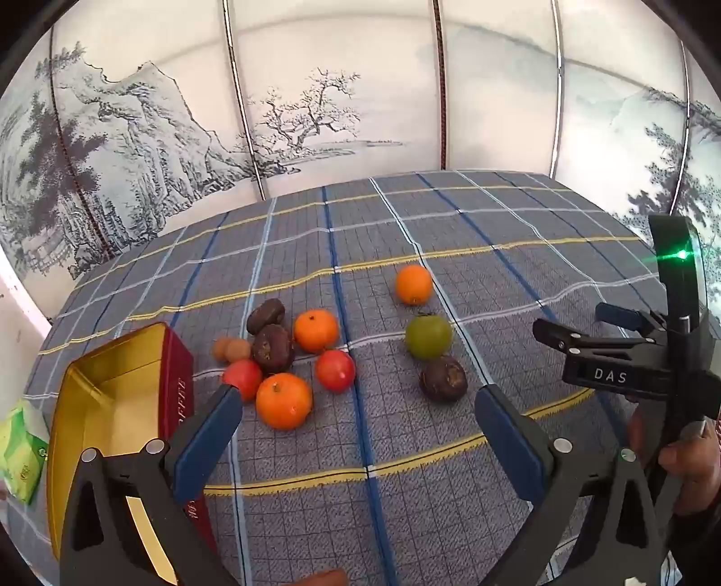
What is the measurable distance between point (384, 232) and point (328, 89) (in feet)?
1.408

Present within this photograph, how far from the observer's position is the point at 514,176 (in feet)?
1.832

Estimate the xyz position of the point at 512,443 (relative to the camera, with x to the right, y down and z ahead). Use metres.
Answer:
(0.048, 0.043, 0.069)

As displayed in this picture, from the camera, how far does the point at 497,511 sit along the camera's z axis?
0.126 metres

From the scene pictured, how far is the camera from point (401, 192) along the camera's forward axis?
481 mm

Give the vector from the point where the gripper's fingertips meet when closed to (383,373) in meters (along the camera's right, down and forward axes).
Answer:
(0.020, 0.019, 0.085)

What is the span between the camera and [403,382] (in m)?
0.209

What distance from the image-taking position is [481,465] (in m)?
0.153

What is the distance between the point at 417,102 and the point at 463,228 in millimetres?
437

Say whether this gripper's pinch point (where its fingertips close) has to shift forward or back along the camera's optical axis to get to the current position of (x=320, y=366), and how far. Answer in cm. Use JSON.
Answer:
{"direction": "forward", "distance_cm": 6.9}

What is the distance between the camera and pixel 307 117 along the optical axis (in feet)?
1.751

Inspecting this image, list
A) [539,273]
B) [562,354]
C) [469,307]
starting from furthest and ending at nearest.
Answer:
[539,273] → [469,307] → [562,354]

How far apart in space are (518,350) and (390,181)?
1.433 feet

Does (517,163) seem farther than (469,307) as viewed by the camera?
Yes

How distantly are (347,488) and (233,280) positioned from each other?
0.282 metres

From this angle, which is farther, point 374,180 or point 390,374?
point 374,180

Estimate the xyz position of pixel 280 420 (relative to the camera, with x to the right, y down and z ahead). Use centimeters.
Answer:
(-5.3, 7.7, 17.2)

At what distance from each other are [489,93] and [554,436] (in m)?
0.820

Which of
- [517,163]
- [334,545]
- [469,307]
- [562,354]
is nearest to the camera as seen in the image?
[334,545]

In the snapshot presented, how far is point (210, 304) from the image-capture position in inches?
11.84

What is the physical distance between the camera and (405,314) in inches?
10.28

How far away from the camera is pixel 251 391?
0.199 m

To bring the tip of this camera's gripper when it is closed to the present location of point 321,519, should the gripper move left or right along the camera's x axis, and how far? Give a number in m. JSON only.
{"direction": "left", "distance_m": 0.022}

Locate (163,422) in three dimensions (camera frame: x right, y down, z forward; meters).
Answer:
(-0.134, 0.079, 0.144)

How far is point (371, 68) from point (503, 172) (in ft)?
1.355

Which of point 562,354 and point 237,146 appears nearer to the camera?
point 562,354

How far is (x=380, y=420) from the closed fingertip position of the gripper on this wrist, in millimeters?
76
